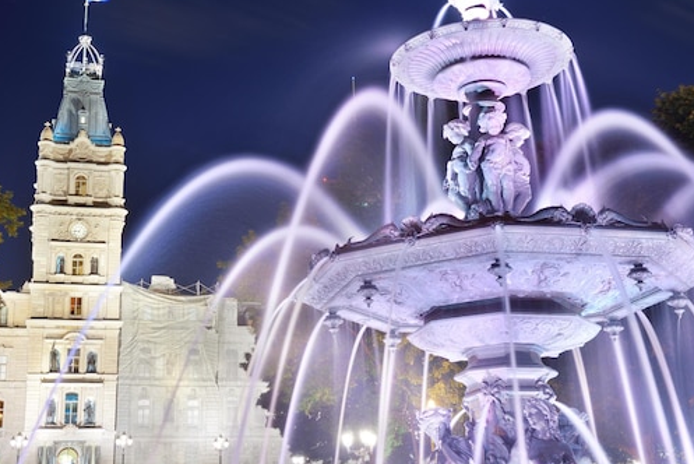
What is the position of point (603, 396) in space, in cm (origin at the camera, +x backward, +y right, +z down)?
(-1780, 519, 331)

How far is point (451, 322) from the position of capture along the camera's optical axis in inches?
329

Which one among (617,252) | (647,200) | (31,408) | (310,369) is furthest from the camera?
(31,408)

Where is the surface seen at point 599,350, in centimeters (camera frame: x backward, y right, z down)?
(-1917, 550, 257)

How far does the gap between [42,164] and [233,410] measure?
20131mm

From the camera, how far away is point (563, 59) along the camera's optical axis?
9.04 metres

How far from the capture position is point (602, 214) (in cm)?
746

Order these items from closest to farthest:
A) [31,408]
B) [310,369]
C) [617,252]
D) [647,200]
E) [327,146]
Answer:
[617,252] < [327,146] < [647,200] < [310,369] < [31,408]

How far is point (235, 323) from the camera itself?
56.9 metres

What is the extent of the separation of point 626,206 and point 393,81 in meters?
8.72

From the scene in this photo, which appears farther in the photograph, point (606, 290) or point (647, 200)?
point (647, 200)

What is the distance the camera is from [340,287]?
8511mm

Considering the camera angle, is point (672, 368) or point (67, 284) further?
point (67, 284)

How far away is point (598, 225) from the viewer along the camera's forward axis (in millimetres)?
7395

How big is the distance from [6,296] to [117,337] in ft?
23.8

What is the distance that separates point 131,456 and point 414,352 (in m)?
37.0

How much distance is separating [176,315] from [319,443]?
91.6 feet

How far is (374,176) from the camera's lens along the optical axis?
75.3 ft

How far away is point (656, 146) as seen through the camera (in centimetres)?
2041

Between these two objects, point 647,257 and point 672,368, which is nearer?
point 647,257

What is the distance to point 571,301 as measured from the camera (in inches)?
340

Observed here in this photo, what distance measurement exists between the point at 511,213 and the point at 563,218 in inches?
29.6

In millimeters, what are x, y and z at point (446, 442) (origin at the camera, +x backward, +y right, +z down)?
(-8135, 918, 1947)
